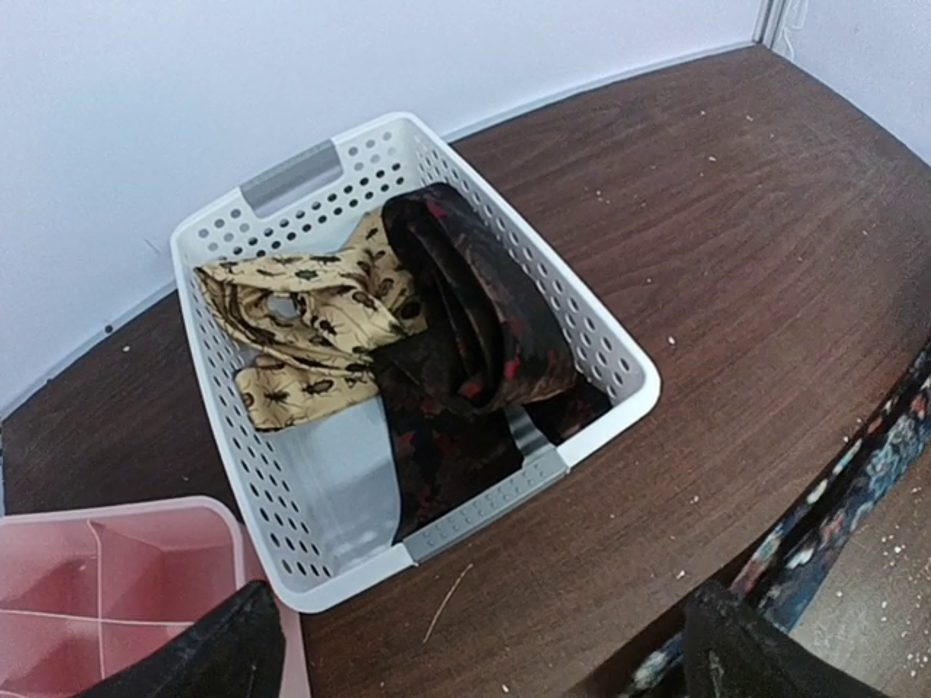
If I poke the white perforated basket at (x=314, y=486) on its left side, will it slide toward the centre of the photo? yes
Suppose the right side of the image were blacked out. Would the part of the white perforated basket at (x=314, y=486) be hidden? no
